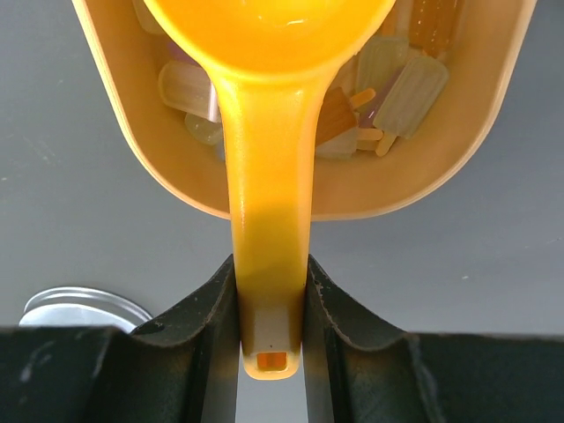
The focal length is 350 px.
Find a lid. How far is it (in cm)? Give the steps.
Pixel: (65, 306)
Edges: (26, 304), (147, 312)
Span in pixels = sqrt((147 - 26)**2 + (312 - 304)**2) = 121 px
Actual span ~ 7.3 cm
Depth = focal length * actual span / span in pixels = 350 * 7.3 / 121 = 21.1 cm
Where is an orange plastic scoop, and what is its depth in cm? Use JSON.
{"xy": [270, 55], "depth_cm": 7.8}
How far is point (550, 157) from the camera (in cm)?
14.9
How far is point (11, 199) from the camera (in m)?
0.163
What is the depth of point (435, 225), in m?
0.174
